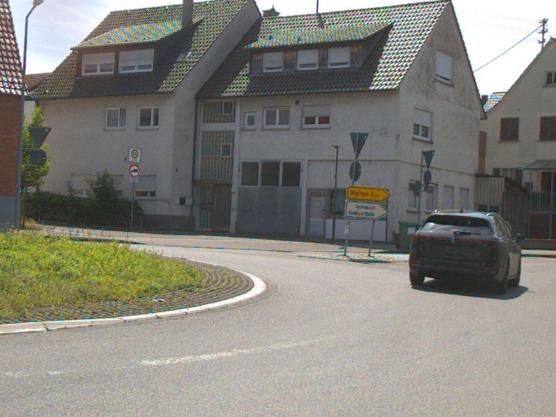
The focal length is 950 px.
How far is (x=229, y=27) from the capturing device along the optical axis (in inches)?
1878

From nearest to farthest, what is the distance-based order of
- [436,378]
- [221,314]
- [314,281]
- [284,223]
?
1. [436,378]
2. [221,314]
3. [314,281]
4. [284,223]

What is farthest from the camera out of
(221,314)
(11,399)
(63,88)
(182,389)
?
(63,88)

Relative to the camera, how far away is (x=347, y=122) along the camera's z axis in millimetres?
41533

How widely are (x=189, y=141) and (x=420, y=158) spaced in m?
11.0

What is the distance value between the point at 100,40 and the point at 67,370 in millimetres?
43937

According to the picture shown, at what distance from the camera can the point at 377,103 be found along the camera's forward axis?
4079cm

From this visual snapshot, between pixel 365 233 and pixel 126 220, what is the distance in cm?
1094

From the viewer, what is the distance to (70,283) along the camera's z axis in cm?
1181

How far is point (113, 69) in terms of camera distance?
47784mm

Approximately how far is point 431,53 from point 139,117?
555 inches

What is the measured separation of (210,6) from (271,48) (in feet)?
21.9

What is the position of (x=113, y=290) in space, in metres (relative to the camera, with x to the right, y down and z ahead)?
(-2.09, 1.00, 11.99)

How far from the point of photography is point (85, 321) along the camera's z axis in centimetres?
1020

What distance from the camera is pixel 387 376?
8467 mm

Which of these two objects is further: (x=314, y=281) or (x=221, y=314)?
(x=314, y=281)

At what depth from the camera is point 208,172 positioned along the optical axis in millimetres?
45653

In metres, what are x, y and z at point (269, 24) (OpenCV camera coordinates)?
(-0.44, -9.04, 48.83)

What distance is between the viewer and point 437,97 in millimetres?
43560

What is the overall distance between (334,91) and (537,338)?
99.8ft

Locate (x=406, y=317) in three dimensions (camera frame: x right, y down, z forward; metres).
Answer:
(1.66, 1.36, 12.45)

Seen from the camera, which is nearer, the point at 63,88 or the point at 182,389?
the point at 182,389

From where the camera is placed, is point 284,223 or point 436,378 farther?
point 284,223
